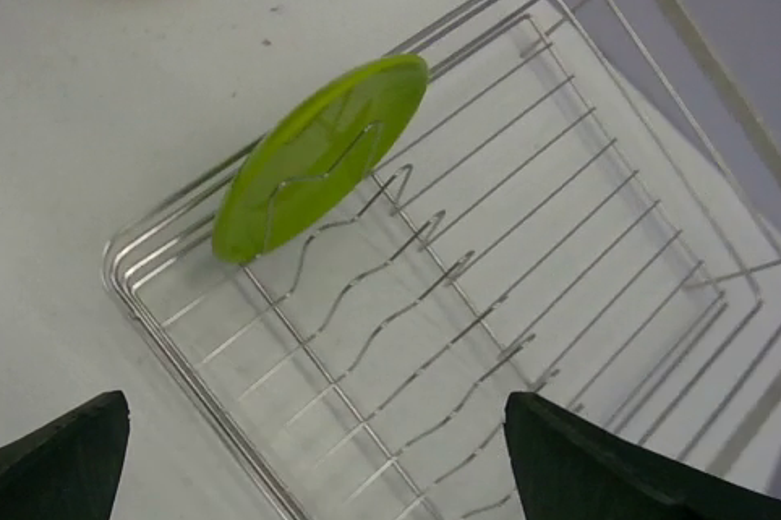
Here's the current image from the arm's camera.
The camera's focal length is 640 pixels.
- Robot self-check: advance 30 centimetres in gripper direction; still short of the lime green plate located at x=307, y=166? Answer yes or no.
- no
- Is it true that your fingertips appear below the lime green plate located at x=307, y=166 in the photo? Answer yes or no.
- yes
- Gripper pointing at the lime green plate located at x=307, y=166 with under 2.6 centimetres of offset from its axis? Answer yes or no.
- no
